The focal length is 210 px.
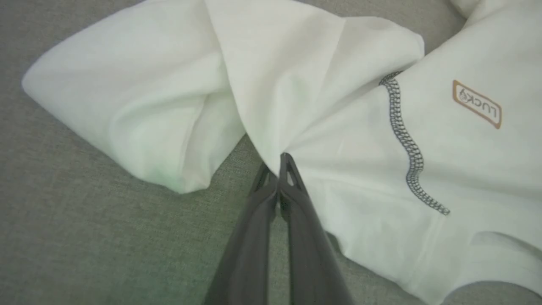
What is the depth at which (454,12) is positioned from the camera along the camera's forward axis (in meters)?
0.223

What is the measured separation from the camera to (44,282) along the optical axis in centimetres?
8.4

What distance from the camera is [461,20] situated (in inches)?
8.66

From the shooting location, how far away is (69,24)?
128 millimetres

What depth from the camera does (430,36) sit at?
0.639 feet

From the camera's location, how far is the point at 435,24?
8.08 inches

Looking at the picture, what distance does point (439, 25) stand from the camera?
0.676ft

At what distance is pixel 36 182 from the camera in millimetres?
93

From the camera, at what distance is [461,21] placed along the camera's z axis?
219 mm
